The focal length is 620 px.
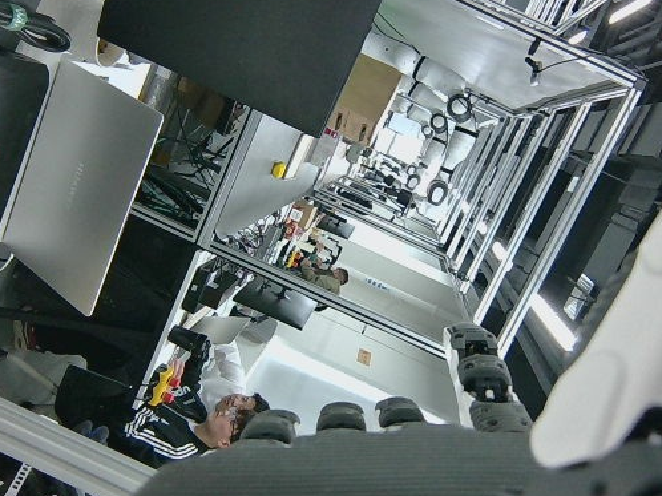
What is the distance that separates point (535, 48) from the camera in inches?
83.37

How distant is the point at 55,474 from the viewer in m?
0.557

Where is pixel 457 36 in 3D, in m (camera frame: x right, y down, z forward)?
(0.545, -0.907, 2.613)

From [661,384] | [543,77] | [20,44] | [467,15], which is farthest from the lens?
[543,77]

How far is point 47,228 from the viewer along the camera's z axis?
93.1 centimetres

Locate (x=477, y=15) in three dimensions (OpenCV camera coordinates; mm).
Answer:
(520, -824, 2151)

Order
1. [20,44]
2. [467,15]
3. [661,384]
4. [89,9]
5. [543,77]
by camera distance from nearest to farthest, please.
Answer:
[661,384] < [20,44] < [89,9] < [467,15] < [543,77]

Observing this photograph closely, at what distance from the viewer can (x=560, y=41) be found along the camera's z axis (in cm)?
211.2

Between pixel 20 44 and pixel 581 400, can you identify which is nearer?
pixel 581 400

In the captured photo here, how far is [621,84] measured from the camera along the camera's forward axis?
2.145 metres

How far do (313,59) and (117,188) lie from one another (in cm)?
33.7

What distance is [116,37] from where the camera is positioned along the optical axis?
76.7 centimetres

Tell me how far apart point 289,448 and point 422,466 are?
0.023m

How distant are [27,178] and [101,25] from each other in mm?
290

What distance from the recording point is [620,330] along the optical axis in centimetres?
8.8

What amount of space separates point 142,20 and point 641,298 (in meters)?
0.770

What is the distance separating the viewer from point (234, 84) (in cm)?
72.7

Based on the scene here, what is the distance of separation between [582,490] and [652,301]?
2.8cm

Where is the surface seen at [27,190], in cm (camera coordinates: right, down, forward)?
(-45.3, -8.6, 93.8)

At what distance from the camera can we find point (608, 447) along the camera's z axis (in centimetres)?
8.3

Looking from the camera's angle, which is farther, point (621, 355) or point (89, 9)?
point (89, 9)

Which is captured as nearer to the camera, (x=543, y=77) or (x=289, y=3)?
(x=289, y=3)
